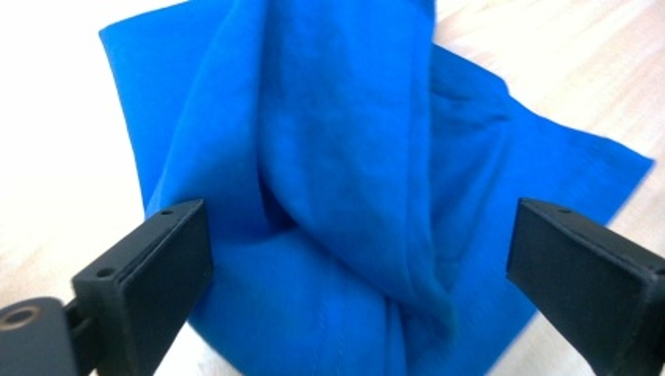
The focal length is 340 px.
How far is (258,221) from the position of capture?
11.0cm

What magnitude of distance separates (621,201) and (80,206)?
0.219m

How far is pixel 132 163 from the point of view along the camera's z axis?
14.8 centimetres

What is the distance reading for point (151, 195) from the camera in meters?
0.131

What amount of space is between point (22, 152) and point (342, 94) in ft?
0.502

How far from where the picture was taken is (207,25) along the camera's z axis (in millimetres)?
167

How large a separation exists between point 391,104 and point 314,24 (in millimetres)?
32

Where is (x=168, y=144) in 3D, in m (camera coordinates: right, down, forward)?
(-0.068, -0.018, 0.140)

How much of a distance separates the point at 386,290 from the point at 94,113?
15.8 cm

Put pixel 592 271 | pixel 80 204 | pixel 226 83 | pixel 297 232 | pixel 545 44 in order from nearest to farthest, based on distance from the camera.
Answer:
pixel 592 271, pixel 226 83, pixel 297 232, pixel 80 204, pixel 545 44

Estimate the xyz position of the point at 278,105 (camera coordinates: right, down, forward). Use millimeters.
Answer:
(-16, -25, 101)

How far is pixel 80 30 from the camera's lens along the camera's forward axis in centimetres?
19.2

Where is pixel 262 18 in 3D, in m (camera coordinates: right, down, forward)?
(-0.020, -0.049, 0.098)

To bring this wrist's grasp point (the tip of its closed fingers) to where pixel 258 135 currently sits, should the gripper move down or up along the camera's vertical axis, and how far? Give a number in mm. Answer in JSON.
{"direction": "up", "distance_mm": 23}

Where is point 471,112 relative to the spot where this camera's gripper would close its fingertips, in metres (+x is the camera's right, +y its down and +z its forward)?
(0.047, -0.039, 0.025)

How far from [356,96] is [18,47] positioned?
0.681 feet

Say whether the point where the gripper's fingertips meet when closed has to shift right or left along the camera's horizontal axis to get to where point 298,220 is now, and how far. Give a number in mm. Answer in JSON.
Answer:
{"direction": "left", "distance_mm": 20}

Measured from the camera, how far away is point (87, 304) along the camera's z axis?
2.23 inches

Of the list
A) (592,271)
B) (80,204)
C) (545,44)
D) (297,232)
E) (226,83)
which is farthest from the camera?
(545,44)

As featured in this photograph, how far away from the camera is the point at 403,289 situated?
94 mm

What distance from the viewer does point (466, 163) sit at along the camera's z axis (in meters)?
0.132

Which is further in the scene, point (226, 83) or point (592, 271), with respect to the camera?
point (226, 83)

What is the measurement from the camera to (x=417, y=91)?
0.090 meters

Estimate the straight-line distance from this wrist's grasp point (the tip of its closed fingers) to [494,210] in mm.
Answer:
58

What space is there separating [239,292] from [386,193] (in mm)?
49

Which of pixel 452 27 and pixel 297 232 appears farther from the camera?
pixel 452 27

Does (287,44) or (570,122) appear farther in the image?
(570,122)
